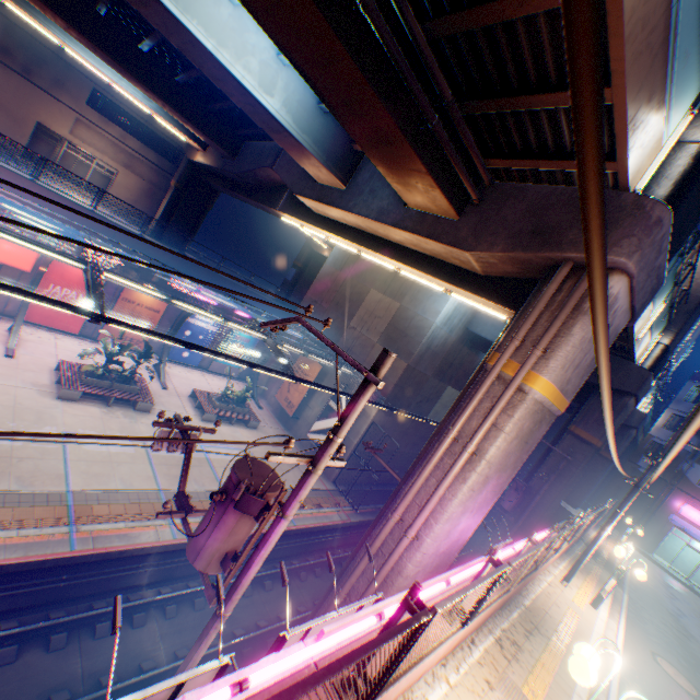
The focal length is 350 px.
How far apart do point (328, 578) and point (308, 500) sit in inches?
152

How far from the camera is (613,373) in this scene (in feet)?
59.2

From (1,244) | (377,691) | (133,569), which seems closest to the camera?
(377,691)

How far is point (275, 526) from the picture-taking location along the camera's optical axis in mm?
4957

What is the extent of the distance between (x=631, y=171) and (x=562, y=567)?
13.8 meters

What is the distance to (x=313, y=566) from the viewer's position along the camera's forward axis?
1658 cm

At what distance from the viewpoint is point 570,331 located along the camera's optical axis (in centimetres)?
777

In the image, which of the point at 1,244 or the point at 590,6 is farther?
the point at 1,244

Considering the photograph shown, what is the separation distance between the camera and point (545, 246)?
318 inches

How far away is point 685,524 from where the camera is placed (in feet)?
91.3

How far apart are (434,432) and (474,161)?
720 centimetres

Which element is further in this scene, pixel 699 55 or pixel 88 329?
pixel 88 329

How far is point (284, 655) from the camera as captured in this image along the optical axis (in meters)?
4.18

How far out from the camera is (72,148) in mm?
33375

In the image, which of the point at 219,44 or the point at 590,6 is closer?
the point at 590,6

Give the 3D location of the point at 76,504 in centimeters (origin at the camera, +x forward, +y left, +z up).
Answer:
(1143, 895, -505)

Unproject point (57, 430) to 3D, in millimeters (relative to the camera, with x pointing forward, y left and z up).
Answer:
(13719, 11468, -3151)

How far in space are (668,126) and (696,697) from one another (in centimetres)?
1571

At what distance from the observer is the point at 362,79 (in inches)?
257

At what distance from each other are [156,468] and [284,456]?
1315 centimetres

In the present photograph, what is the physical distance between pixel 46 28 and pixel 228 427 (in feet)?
74.9

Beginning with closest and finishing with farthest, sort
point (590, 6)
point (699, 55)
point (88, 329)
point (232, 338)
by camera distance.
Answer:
point (590, 6), point (699, 55), point (88, 329), point (232, 338)

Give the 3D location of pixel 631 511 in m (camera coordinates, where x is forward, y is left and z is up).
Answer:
(30.08, -24.20, -13.86)
